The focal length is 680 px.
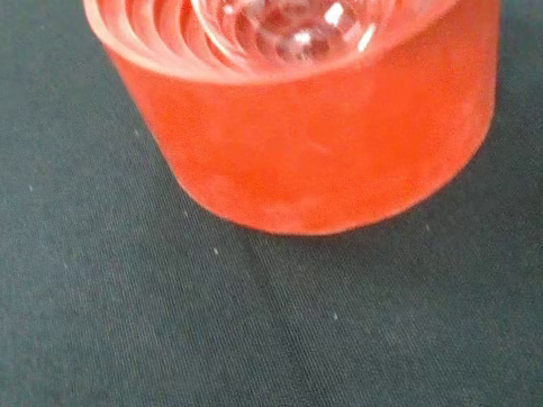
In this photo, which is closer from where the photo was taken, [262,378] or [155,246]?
[262,378]

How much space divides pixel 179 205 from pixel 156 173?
0.014m

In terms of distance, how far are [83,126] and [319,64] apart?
10.4 cm

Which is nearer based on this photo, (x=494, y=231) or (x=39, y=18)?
(x=494, y=231)

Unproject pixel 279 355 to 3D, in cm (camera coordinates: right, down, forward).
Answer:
(0.2, 3.3, 14.8)

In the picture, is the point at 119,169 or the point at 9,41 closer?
the point at 119,169

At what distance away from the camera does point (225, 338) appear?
0.154 metres

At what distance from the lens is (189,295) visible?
0.163 metres

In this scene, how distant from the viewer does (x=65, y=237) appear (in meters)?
0.183

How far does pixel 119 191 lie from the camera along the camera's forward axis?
0.189 m

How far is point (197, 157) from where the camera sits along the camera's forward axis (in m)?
0.155

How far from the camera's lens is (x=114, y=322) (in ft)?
0.536

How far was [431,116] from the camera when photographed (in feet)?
0.476

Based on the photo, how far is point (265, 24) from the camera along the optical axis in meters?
0.160

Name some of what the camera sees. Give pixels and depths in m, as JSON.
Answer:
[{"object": "flask", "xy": [295, 6], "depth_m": 0.158}, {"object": "stand", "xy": [311, 127], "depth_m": 0.136}]

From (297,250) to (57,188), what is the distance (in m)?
0.074

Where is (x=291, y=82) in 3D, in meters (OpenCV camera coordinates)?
(0.004, -0.022, 0.128)

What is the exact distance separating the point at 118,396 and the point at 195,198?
54mm
